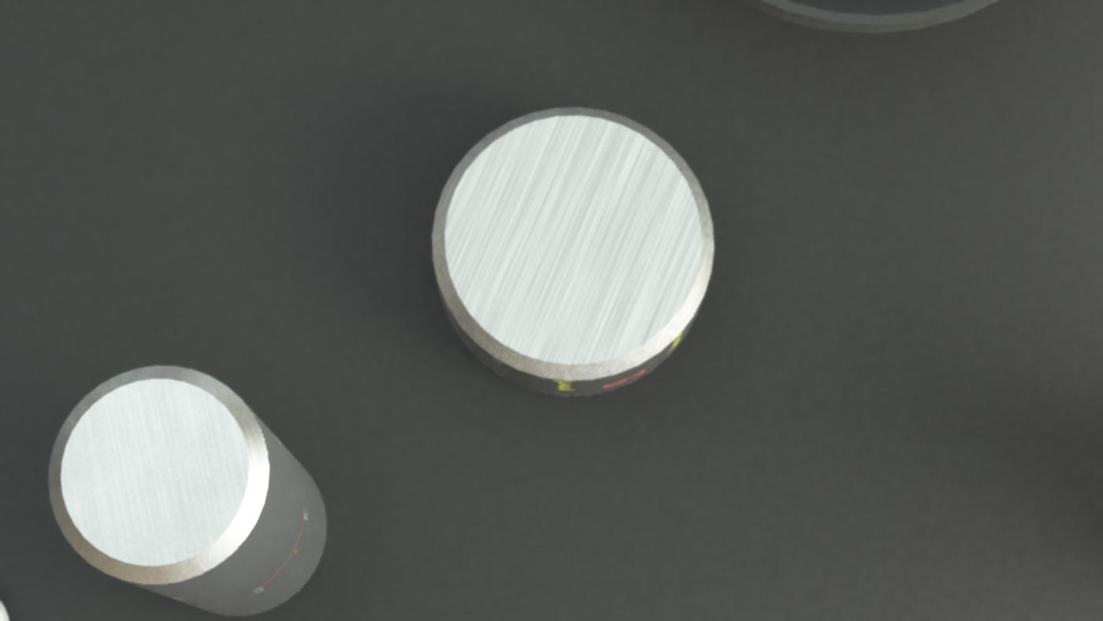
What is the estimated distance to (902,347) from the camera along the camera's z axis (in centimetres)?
59.9

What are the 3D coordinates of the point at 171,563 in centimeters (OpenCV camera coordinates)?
(-9.0, 6.0, 45.0)

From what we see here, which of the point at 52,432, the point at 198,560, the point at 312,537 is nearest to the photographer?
the point at 198,560

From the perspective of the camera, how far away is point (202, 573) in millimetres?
454

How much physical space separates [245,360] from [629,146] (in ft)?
0.452

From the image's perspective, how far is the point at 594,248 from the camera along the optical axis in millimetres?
569

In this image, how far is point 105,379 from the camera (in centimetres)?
59.5

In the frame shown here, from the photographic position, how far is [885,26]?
561 mm

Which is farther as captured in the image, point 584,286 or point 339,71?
point 339,71

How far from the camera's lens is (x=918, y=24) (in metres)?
0.563

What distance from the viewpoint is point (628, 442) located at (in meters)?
0.592

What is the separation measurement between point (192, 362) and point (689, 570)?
6.61 inches

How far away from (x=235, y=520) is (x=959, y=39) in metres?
0.301

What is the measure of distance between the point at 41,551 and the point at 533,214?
18.3cm

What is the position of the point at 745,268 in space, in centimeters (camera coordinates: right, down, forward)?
(6.2, -1.3, 60.4)

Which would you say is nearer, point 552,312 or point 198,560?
point 198,560

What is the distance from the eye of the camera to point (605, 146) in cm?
57.6

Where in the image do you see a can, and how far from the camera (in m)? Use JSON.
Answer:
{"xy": [572, 251], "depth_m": 0.569}
